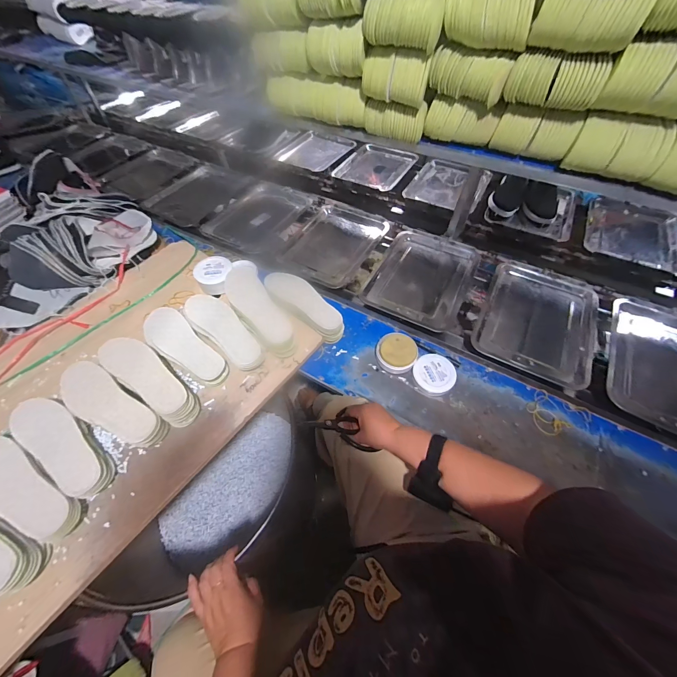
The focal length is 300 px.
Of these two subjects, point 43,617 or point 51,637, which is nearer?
point 43,617

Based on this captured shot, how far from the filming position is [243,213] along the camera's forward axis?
1.038 metres

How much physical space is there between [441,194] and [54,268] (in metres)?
1.219

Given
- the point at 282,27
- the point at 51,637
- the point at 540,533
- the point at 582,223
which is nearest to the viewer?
the point at 540,533

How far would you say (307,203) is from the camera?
1080mm

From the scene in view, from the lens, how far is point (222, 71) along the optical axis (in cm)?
88.4

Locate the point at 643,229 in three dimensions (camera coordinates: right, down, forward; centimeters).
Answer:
(105.2, -37.7, 102.4)

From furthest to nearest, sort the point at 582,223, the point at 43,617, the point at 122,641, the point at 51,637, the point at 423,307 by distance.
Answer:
the point at 423,307 → the point at 582,223 → the point at 122,641 → the point at 51,637 → the point at 43,617

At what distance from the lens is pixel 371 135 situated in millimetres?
687

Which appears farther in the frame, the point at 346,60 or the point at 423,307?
the point at 423,307

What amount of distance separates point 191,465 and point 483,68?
35.65 inches

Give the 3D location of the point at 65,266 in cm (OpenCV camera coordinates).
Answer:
(-72.3, -19.2, 78.8)

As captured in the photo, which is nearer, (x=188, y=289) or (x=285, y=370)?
(x=285, y=370)

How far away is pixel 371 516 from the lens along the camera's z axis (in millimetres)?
557

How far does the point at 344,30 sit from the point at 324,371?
0.701 metres

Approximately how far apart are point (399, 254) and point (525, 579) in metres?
0.871

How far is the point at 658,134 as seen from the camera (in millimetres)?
472

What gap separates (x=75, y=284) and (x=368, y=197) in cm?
100.1

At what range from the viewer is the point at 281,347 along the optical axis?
2.184 ft

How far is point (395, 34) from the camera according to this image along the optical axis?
0.497 metres

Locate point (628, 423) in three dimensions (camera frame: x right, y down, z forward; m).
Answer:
(0.642, 0.188, 0.658)

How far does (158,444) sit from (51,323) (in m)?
0.478

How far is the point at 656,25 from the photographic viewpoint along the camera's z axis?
39.5 centimetres
